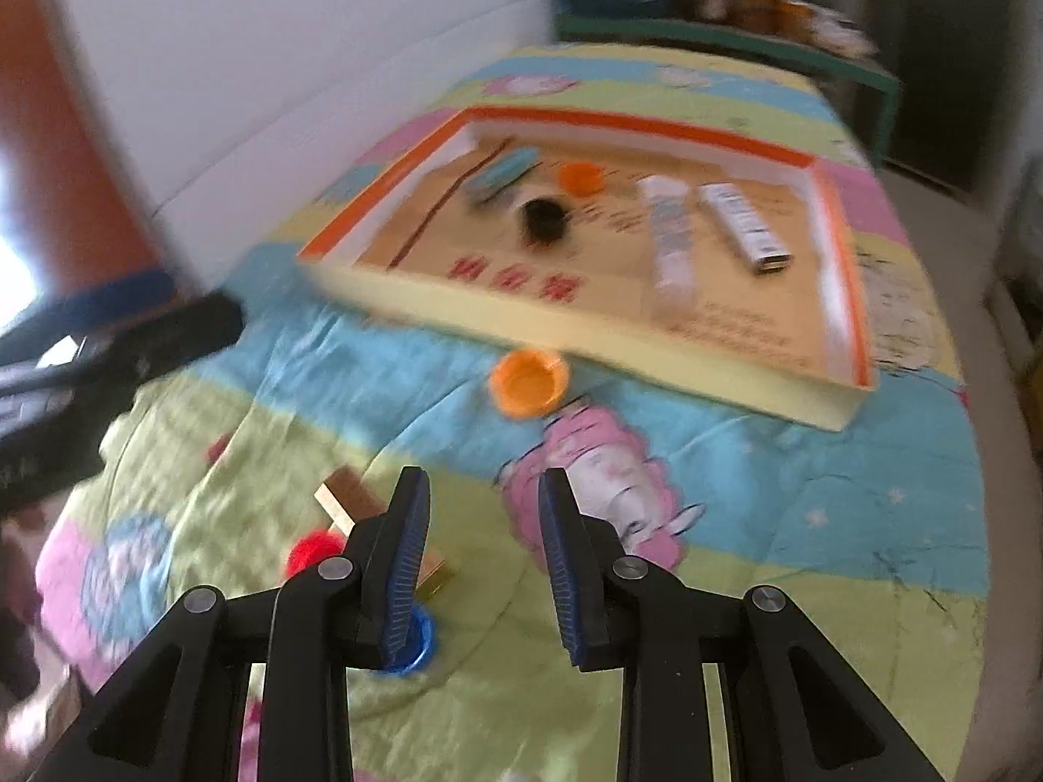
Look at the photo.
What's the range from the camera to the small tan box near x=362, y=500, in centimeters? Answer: 17 centimeters.
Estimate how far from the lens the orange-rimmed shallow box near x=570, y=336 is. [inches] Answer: 8 inches.
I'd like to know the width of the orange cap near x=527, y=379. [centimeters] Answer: 4 centimeters.
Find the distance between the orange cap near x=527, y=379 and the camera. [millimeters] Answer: 204 millimeters.
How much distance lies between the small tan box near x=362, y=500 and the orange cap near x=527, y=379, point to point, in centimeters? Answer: 9 centimeters.
